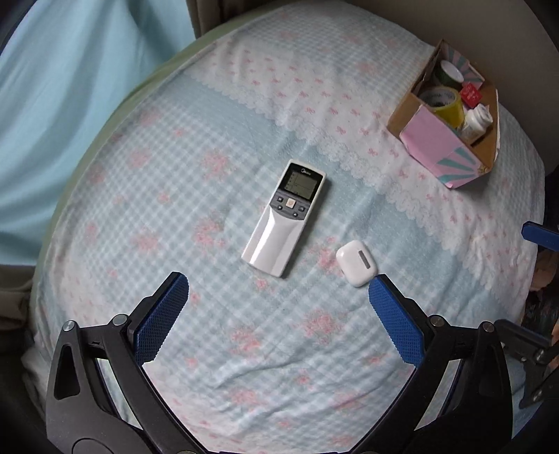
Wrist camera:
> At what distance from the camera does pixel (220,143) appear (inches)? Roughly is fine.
~13 inches
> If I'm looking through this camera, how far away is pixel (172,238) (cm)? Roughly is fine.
~29 centimeters
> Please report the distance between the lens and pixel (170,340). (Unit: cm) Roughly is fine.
~26 centimeters
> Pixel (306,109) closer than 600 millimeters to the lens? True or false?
true
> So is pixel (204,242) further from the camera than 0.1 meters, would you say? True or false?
true
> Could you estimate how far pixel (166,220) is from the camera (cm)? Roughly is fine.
~30 centimeters
